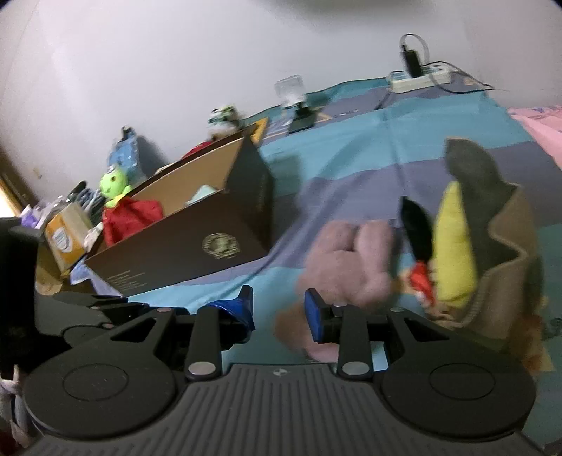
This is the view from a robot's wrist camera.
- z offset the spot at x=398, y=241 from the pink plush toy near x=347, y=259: 36 millimetres.
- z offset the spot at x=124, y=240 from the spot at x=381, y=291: 110 millimetres.
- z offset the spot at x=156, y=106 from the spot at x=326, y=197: 401 millimetres.
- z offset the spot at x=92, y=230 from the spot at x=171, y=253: 410 millimetres.
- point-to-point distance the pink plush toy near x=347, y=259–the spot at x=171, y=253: 221 millimetres.
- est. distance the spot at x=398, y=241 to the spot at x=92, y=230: 904 millimetres.
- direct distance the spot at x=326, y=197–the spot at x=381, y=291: 189 millimetres.
